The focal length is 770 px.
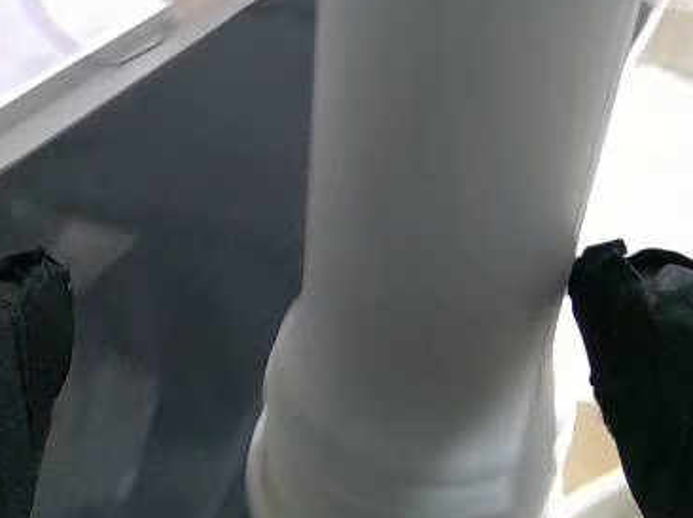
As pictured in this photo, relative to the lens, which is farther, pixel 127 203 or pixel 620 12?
pixel 127 203

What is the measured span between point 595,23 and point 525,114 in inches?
0.42

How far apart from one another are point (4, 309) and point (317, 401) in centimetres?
4.6

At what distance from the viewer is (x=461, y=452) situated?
0.348ft

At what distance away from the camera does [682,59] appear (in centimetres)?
30.3

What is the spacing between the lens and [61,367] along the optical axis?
0.097 metres

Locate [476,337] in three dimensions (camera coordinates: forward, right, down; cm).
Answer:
(9.6, 1.5, 0.9)

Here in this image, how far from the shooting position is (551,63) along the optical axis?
0.249 feet

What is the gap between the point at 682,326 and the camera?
85 millimetres

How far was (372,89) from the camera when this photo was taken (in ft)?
0.263

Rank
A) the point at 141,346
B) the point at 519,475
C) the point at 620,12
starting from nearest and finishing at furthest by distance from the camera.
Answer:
the point at 620,12, the point at 519,475, the point at 141,346

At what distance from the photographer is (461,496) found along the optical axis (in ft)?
0.355

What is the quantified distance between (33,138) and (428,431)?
254 mm

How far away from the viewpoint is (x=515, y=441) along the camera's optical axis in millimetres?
109

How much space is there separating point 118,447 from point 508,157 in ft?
0.444

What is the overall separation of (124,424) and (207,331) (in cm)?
3.8

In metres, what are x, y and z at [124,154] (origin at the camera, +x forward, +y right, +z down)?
(0.296, -0.088, -0.042)

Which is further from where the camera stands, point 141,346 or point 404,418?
point 141,346

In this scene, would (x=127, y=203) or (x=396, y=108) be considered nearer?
(x=396, y=108)

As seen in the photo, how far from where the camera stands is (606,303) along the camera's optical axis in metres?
0.098

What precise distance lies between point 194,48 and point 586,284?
12.69 inches

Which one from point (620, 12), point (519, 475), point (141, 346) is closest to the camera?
point (620, 12)

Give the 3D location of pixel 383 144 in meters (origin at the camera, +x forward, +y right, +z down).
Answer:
(0.083, 0.004, -0.012)
